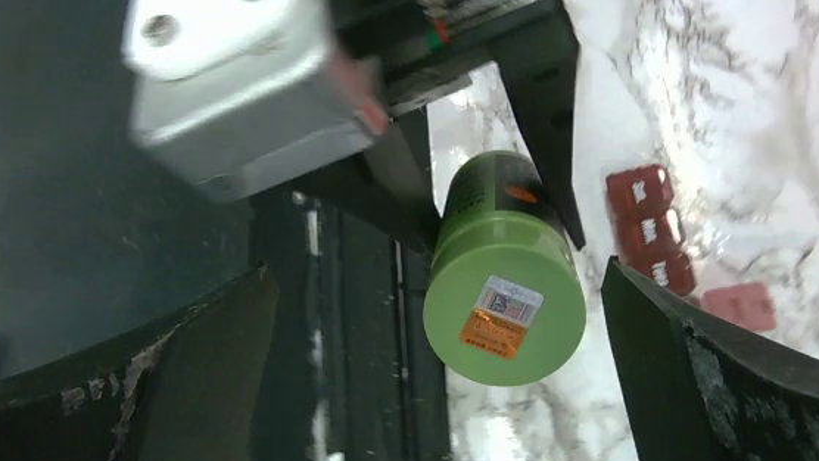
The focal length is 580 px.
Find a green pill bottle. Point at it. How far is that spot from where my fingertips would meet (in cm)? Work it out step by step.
Where the fingertips would meet: pixel (438, 278), depth: about 14.9 cm
Green pill bottle: pixel (505, 305), depth: about 17.5 cm
Forward = object depth - fingertip depth = 17.5 - 14.9 = 2.6 cm
Right of the fingertips: about 1.9 cm
Down from the fingertips: about 1.2 cm
Distance = sqrt(forward^2 + right^2 + down^2) = sqrt(2.6^2 + 1.9^2 + 1.2^2) = 3.4 cm
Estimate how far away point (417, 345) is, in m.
0.428
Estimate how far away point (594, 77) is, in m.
0.423
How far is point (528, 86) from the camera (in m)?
0.162
